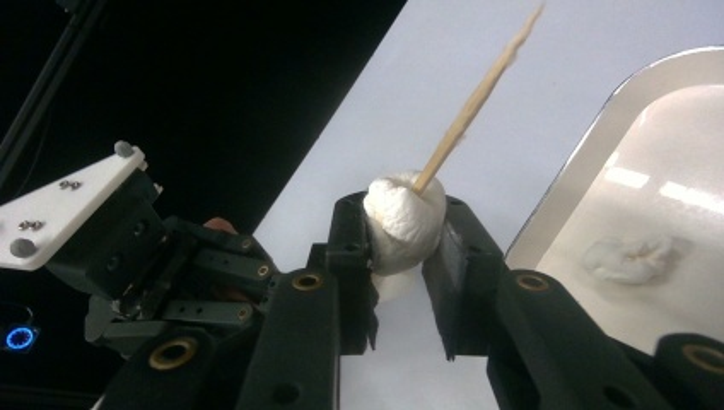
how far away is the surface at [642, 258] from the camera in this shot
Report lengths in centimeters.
roughly 15.9 centimeters
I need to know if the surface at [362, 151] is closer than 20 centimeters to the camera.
no
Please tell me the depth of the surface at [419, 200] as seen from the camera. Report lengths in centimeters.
roughly 9.0 centimeters
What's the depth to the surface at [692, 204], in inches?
roughly 6.3 inches
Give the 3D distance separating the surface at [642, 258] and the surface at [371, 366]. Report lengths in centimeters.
roughly 17.2 centimeters
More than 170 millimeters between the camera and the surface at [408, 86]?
yes
